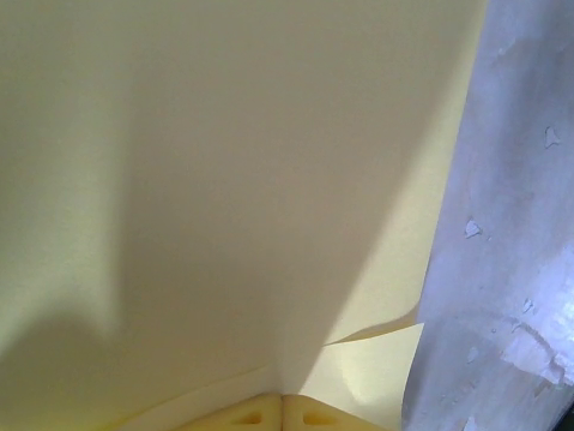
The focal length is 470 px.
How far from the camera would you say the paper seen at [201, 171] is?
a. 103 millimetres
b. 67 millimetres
b
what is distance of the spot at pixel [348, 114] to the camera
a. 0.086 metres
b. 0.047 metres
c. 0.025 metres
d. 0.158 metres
a
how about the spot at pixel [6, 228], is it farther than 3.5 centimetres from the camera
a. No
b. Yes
b
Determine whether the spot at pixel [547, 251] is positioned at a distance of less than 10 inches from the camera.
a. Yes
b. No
a
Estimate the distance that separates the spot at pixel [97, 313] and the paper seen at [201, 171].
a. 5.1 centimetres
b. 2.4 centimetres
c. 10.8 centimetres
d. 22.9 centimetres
b
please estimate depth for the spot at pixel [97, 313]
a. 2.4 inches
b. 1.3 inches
a
